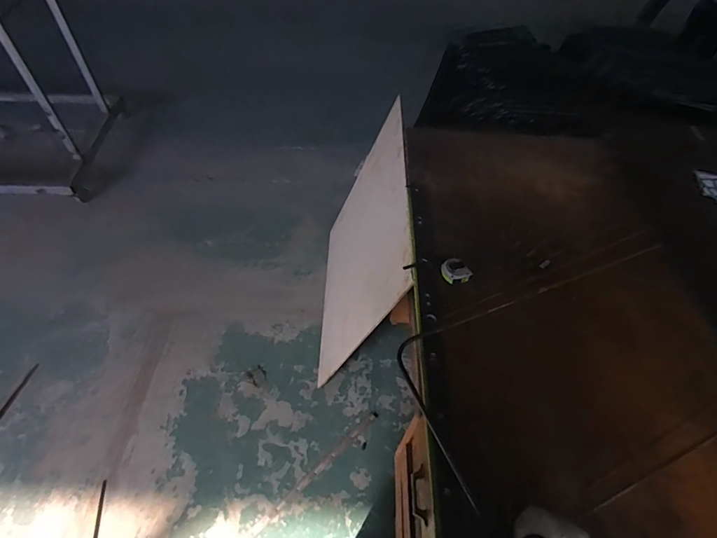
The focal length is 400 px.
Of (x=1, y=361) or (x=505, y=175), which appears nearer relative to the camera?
(x=505, y=175)

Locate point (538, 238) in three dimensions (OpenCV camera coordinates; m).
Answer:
(0.456, -0.077, 1.011)

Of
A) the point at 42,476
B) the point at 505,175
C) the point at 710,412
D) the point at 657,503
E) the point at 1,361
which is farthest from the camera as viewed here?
the point at 1,361

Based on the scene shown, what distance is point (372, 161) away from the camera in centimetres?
153.2

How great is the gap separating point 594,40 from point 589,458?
62.90 inches

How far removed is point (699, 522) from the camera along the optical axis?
0.642 metres

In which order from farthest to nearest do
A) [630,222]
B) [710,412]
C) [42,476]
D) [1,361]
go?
1. [1,361]
2. [42,476]
3. [630,222]
4. [710,412]

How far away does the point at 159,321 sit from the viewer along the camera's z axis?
5.408 ft

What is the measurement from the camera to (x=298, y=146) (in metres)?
2.377

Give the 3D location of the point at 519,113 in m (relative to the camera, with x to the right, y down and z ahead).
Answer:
(0.493, -0.476, 1.227)

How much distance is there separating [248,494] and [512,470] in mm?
977

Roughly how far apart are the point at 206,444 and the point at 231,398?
171mm

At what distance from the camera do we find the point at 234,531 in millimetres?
1233

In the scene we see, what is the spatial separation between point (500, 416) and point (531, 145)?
2.820 ft

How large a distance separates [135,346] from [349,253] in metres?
0.913

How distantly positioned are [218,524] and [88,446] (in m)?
0.518

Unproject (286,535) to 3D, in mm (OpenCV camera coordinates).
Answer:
(-221, 820, 1232)

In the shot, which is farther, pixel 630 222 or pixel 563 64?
pixel 563 64

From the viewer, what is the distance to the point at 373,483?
1.338 meters

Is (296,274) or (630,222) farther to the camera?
(296,274)

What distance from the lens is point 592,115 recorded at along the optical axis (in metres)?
1.373

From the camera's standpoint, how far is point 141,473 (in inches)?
51.30

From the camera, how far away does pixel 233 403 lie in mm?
1467
